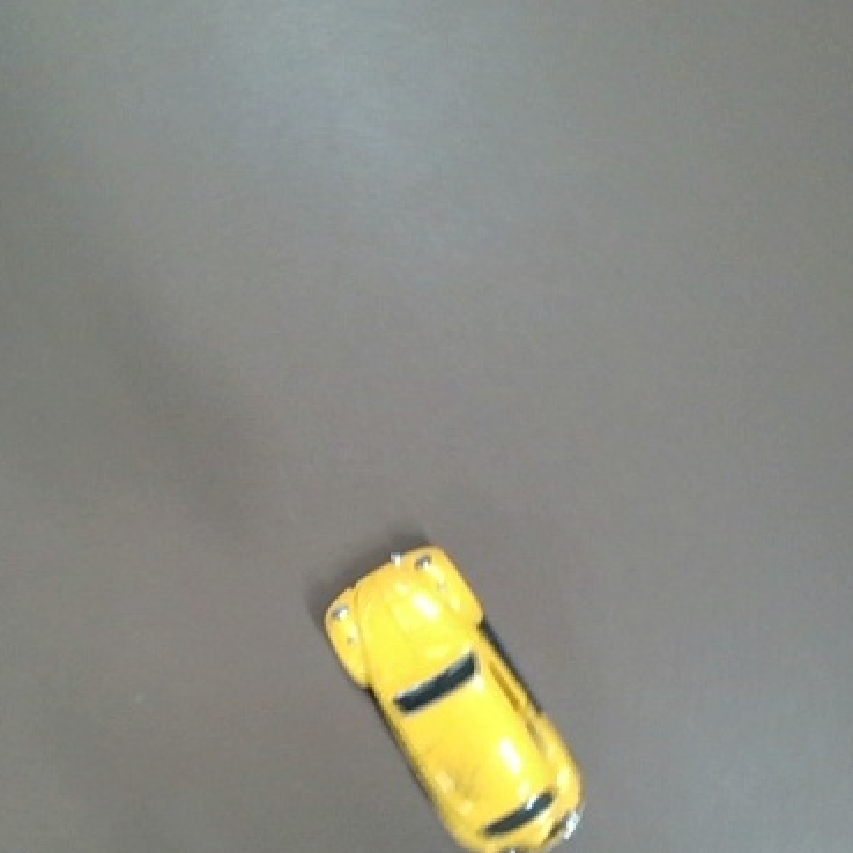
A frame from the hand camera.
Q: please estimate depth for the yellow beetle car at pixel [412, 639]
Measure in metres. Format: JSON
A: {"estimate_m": 0.272}
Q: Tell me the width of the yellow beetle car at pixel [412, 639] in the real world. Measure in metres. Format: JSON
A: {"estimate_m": 0.044}
